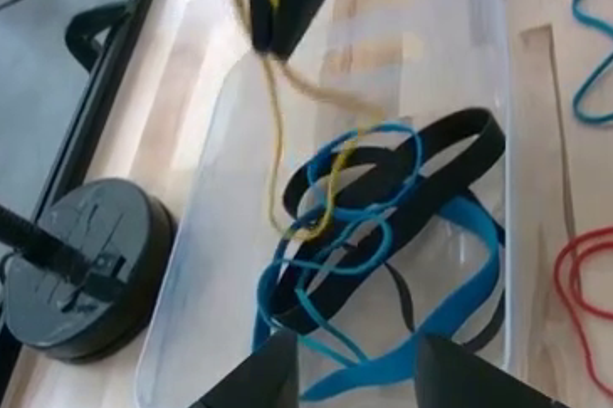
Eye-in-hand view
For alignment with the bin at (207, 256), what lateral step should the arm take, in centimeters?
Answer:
To be in line with the bin at (207, 256), the fingertips should slide 7.5 centimeters to the left.
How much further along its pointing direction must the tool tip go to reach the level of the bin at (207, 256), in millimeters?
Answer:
To be level with the bin at (207, 256), the gripper must still advance 227 millimeters.
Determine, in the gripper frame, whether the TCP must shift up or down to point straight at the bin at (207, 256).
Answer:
To aim directly at the bin at (207, 256), the end effector must shift, in its own frame, down.
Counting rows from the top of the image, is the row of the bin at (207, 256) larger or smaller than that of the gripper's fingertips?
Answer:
The row number is smaller for the bin at (207, 256).
